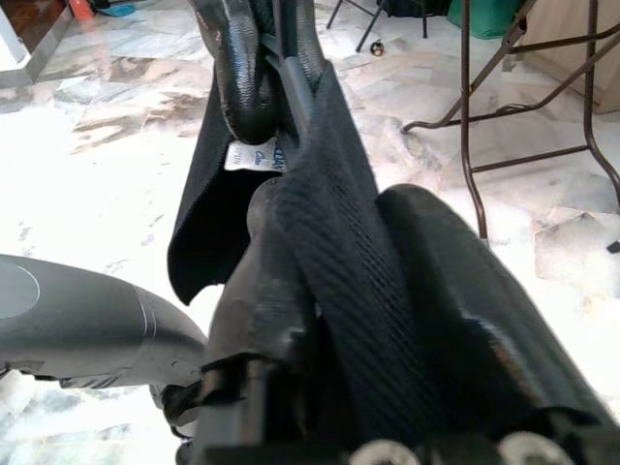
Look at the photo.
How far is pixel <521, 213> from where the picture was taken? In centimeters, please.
roughly 123.3 cm

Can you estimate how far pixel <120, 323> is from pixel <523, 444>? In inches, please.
roughly 13.1 in

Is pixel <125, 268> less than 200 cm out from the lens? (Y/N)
Y

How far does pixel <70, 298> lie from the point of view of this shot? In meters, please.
roughly 0.301 m

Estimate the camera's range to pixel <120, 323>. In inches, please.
roughly 13.0 in

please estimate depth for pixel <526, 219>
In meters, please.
roughly 1.207 m

